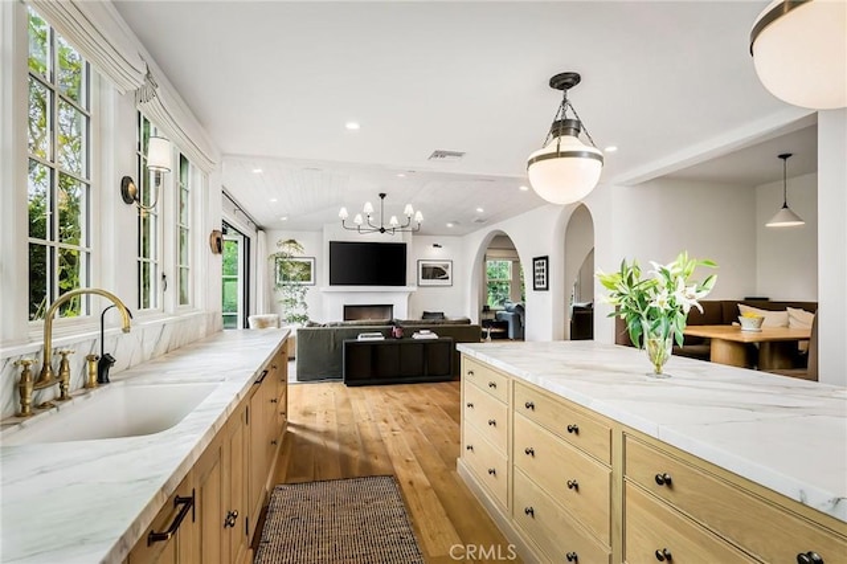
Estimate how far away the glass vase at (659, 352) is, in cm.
175.0
